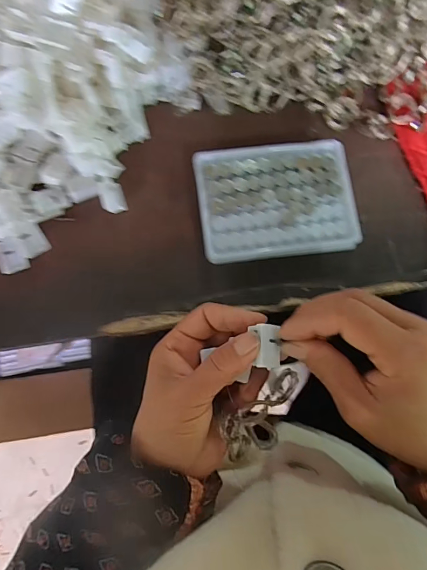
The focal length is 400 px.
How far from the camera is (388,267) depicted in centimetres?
35.6

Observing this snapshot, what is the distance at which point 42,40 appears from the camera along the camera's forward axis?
0.297 metres

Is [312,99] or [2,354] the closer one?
[312,99]

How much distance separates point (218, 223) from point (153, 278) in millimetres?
76

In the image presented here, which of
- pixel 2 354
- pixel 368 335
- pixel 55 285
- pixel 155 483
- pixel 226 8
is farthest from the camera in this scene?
pixel 2 354

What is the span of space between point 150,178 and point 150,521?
26.7cm

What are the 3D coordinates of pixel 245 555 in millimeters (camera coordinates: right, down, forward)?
(18, 152, 223)

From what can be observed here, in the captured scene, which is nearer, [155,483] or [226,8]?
[155,483]

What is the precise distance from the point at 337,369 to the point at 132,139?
26.5 centimetres

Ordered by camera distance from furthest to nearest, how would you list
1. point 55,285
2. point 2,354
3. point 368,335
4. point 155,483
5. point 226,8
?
point 2,354 > point 55,285 > point 226,8 > point 155,483 > point 368,335

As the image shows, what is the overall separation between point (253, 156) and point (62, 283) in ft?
0.658

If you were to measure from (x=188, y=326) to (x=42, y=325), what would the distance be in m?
0.141

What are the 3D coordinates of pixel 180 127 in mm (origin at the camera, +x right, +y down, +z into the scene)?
(-31, -147, 371)

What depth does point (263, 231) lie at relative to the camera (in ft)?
1.101

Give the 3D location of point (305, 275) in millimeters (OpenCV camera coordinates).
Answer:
(83, -9, 357)

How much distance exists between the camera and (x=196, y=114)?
1.225 ft

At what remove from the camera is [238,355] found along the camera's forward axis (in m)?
0.239

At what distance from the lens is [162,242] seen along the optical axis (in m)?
0.356

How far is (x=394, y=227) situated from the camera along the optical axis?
368 millimetres

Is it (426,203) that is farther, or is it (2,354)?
(2,354)

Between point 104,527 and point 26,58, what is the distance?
1.097 feet

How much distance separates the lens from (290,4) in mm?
301

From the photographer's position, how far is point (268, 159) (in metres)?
0.348
